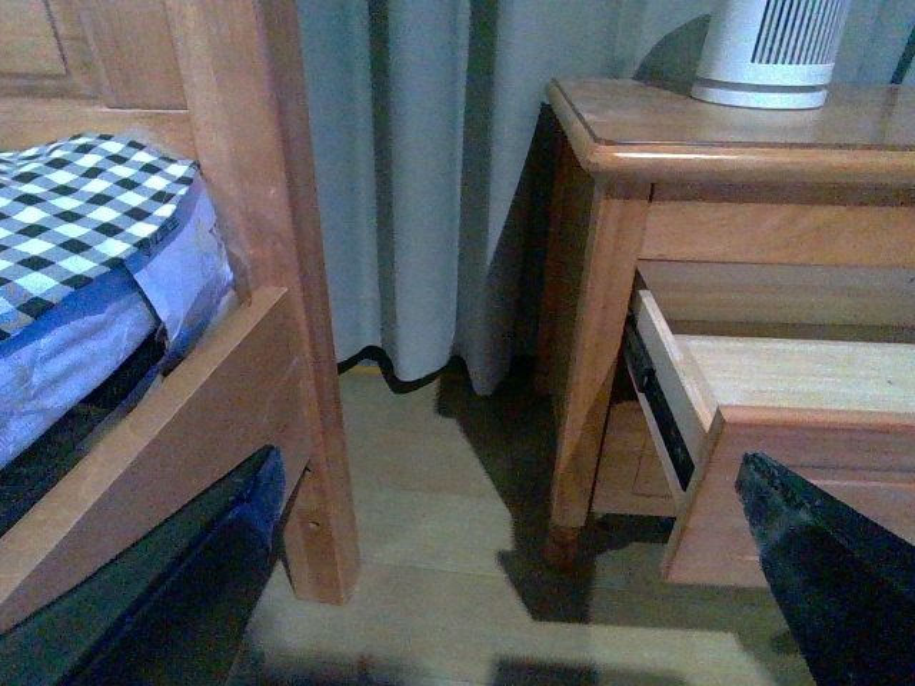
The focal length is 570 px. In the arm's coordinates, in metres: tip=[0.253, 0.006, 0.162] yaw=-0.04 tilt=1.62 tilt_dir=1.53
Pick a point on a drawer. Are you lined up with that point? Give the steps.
Drawer: pixel (824, 429)
Spot straight below the gripper: below the image
Offset right in the image ≈ 0.163 m
Offset up in the image ≈ 0.136 m
Image right, in the arm's axes = (cos(yaw), sin(yaw)) = (cos(-0.04), sin(-0.04)) = (0.999, -0.040)
Image up, in the arm's axes = (-sin(yaw), cos(yaw)) = (0.040, 0.999)
Move = offset right * image right + offset up * image up = 0.163 * (0.999, -0.040) + 0.136 * (0.040, 0.999) = (0.168, 0.129) m
New position = tip + move = (0.253, 0.006) + (0.168, 0.129) = (0.421, 0.135) m
Distance to move = sqrt(0.168^2 + 0.129^2) = 0.212 m
Lined up (within 0.02 m)? 0.212 >= 0.02, so no
